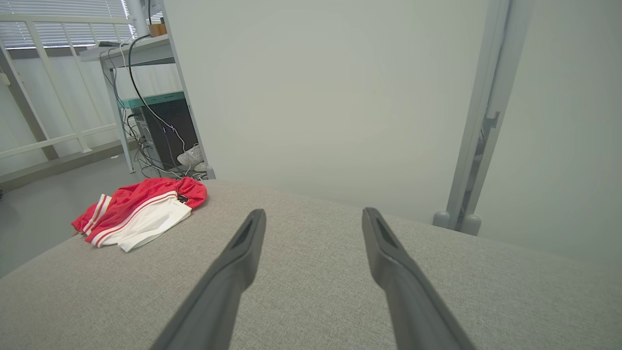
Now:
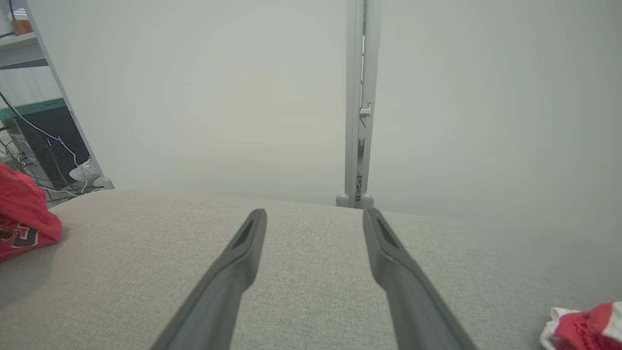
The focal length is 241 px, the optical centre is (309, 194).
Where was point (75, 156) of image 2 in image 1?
[184, 143]
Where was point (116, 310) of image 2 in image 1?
[241, 310]
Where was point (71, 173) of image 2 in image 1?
[178, 157]
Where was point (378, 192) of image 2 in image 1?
[487, 215]
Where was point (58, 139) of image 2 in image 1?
[172, 127]
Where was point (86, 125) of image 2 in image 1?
[200, 118]
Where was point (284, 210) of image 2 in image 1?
[394, 227]
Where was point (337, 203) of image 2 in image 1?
[433, 221]
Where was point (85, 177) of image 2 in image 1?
[189, 162]
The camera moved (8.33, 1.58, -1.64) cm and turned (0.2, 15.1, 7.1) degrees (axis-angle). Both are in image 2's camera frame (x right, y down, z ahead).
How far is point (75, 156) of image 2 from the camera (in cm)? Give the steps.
Same point in image 1: (184, 143)
Lens distortion: too large to triangulate
Estimated depth ≈ 157.6 cm
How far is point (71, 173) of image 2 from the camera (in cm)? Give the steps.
Same point in image 1: (178, 157)
Lens distortion: too large to triangulate
Estimated depth ≈ 136.3 cm
